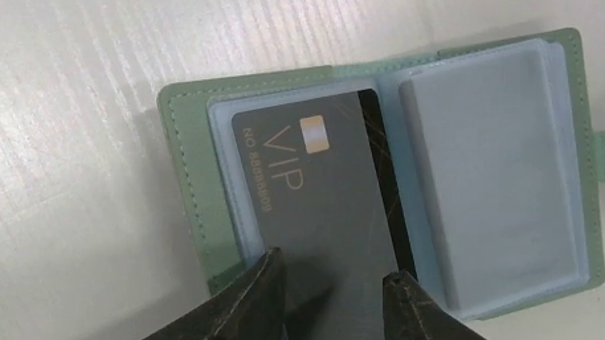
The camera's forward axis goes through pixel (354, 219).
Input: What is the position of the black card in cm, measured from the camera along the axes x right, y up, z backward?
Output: (-1.2, 1.8, -16.3)
